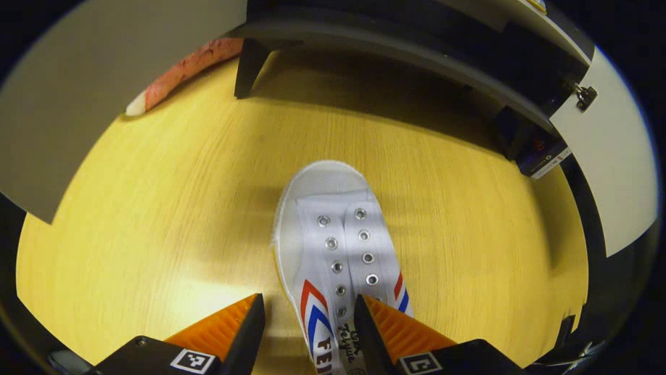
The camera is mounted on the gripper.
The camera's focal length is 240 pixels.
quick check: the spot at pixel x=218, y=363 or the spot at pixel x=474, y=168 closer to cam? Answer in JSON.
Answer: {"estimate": "spot at pixel x=218, y=363"}
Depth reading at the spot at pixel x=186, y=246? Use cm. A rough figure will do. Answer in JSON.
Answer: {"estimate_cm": 15}
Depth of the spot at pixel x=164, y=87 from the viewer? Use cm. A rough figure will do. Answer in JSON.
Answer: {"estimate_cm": 20}
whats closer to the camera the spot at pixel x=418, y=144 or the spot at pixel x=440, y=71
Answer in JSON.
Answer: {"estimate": "spot at pixel x=440, y=71"}
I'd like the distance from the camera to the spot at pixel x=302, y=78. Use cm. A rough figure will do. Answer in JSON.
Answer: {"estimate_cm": 29}
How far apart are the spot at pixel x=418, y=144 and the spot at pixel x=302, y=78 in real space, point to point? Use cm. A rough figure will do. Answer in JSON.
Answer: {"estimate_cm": 18}
